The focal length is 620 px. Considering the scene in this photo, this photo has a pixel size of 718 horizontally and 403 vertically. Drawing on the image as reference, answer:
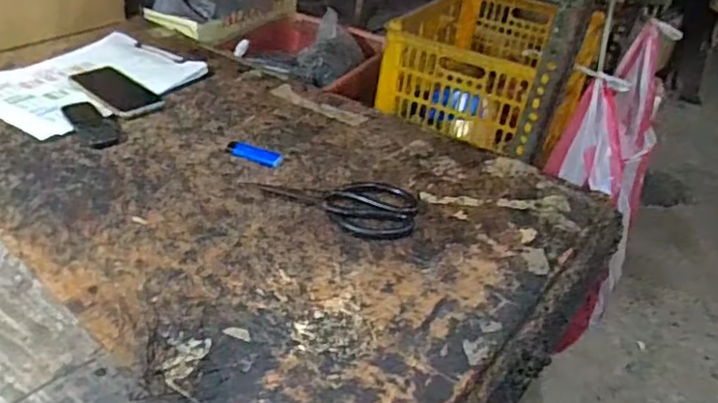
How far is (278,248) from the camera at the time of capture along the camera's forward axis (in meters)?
0.68

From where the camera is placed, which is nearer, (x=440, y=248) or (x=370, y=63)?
(x=440, y=248)

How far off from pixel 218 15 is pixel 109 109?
501 millimetres

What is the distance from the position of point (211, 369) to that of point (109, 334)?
0.341 ft

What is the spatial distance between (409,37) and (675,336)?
44.97 inches

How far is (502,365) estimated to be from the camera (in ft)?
1.95

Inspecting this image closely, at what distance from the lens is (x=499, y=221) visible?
0.75 metres

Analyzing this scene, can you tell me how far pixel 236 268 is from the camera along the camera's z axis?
65.3 cm

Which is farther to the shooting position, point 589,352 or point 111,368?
point 589,352

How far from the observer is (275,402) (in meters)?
0.52

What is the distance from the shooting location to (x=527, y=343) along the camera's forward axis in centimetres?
62.1

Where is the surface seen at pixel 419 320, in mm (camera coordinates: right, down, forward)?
(59, 115, 607)

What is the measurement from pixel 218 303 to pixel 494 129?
1.928ft

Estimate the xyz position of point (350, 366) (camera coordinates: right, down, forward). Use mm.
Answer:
(-8, 147, 552)

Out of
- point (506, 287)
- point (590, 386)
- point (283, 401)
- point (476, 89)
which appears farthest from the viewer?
point (590, 386)

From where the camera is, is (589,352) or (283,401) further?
(589,352)

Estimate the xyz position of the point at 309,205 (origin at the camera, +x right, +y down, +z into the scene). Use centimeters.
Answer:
(-6.0, 0.5, 75.5)

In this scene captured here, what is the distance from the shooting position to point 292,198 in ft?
2.52

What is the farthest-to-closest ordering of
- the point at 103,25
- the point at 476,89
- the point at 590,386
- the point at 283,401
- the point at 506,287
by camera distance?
the point at 590,386 > the point at 103,25 > the point at 476,89 > the point at 506,287 > the point at 283,401

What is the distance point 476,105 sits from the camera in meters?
1.01

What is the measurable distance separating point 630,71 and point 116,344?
0.91 meters

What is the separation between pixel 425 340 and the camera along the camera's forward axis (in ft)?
1.92

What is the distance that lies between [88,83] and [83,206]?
32.2 cm
